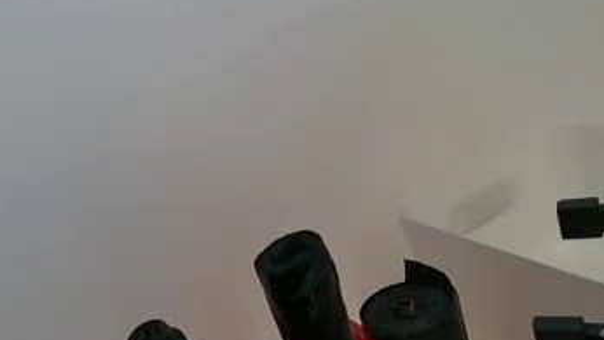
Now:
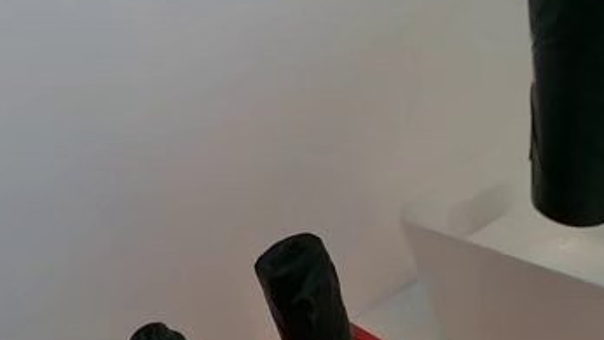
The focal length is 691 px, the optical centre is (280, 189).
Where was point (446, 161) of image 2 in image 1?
[446, 158]
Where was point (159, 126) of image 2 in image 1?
[159, 123]
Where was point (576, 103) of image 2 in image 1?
moved
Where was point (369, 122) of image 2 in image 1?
[369, 120]
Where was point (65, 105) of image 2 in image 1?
[64, 101]
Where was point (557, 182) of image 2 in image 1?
moved
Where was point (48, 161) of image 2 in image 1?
[46, 157]
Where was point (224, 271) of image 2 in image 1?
[223, 268]
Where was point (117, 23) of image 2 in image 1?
[117, 19]
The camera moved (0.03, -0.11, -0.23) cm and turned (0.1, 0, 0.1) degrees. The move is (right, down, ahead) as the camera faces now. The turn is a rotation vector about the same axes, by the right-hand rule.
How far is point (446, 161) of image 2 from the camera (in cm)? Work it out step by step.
Match in image 1: (446, 158)
Lens distortion: small
Corrected for the turn = (446, 158) rotated by (-0.1, 0, -0.1) degrees = (446, 159)
Parallax in y = 159 − 161 = -2 px, too small to triangulate
Depth ≈ 65.2 cm
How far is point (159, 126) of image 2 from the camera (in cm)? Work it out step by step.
Match in image 1: (159, 123)
Lens distortion: small
Corrected for the turn = (159, 123) rotated by (-0.1, 0, -0.1) degrees = (159, 124)
Parallax in y = 124 − 126 = -2 px, too small to triangulate
Depth ≈ 50.9 cm
